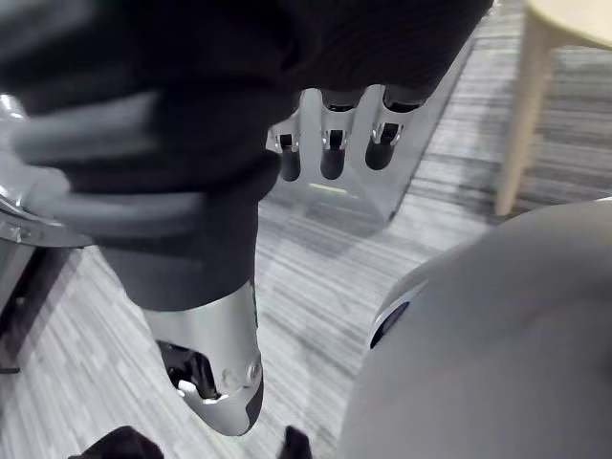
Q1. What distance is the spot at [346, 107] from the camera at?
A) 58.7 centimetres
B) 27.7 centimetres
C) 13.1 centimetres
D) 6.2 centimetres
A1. C

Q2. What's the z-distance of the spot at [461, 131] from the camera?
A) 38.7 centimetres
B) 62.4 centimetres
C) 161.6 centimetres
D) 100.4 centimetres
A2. B

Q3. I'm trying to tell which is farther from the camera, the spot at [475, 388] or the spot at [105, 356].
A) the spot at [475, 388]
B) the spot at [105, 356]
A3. B

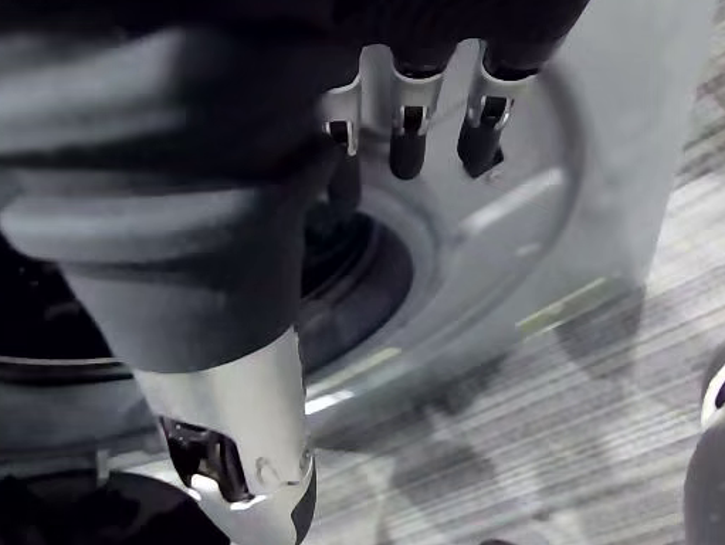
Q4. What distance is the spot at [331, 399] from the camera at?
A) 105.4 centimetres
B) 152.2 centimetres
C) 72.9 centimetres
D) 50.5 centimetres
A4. D

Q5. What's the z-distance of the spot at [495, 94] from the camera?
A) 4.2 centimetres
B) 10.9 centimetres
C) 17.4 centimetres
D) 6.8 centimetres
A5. B

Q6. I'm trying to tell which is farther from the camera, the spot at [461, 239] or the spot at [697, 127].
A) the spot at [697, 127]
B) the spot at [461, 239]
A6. A

